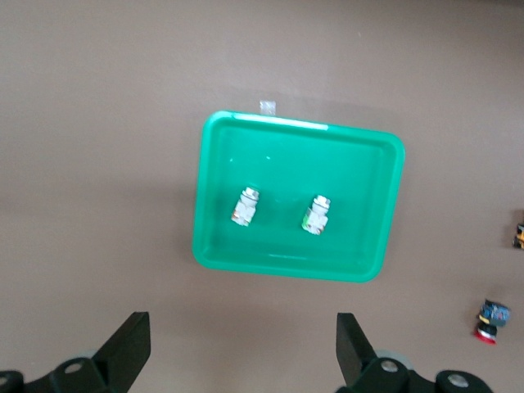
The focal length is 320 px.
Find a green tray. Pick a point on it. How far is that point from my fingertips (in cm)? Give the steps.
Where the fingertips would meet: at (244, 320), depth ≈ 16.4 cm
Green tray: at (293, 160), depth ≈ 54.3 cm
Ahead = object depth − fingertip depth = 54.3 − 16.4 = 37.9 cm
Right of the fingertips ≈ 6.0 cm
Down from the fingertips ≈ -13.1 cm
Total distance = √(ahead² + right² + down²) = √(37.9² + 6.0² + (-13.1)²) = 40.5 cm
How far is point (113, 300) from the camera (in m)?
0.575
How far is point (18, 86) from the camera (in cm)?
49.6
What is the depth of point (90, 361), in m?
0.107
